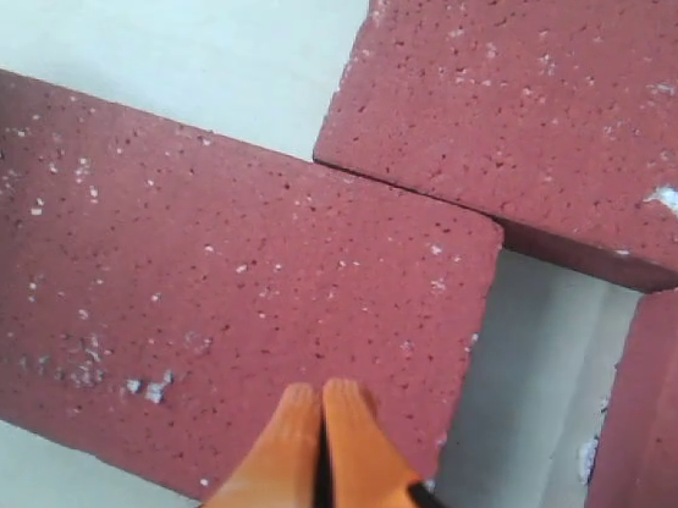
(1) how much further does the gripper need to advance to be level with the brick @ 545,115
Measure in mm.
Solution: 101 mm
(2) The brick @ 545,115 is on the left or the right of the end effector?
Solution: Right
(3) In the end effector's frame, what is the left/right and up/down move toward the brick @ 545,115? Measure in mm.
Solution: 73 mm to the right, 50 mm up
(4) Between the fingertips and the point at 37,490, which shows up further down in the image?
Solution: The point at 37,490
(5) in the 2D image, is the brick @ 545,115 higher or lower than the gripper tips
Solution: Higher
